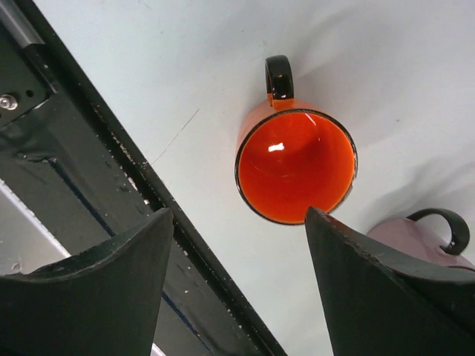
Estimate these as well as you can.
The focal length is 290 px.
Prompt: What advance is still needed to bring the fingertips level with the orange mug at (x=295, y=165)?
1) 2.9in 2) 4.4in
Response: 2)

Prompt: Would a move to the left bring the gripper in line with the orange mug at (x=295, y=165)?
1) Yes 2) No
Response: 2)

